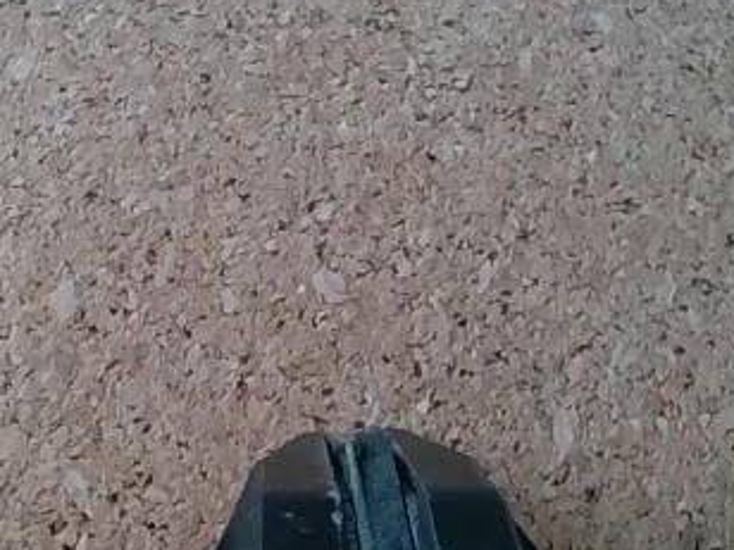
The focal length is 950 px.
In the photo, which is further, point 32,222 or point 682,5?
point 682,5

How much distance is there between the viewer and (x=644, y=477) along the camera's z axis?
0.351 ft

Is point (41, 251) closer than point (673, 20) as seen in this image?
Yes

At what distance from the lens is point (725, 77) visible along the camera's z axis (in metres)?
0.14

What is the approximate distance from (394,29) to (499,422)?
6.0cm

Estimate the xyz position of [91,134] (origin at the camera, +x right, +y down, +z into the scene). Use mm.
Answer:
(-37, -19, 127)

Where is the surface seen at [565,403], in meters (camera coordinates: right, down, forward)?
(0.023, 0.015, 0.111)

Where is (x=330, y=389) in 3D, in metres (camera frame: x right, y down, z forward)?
(-0.004, 0.014, 0.110)

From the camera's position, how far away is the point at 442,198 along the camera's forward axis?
0.12 metres

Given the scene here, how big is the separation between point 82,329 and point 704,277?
3.01 inches

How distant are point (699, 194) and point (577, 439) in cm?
3.9

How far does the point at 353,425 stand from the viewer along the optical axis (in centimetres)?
10.8

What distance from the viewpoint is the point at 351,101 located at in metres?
0.13

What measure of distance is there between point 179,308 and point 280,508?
4.5cm

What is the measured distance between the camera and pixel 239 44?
136mm

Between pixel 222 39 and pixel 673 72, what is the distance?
6.2cm

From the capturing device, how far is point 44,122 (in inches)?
5.02

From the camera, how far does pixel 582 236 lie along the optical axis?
12.3 cm

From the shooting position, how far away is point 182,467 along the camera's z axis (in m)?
0.10

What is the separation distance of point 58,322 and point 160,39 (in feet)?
0.15

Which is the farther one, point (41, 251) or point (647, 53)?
point (647, 53)
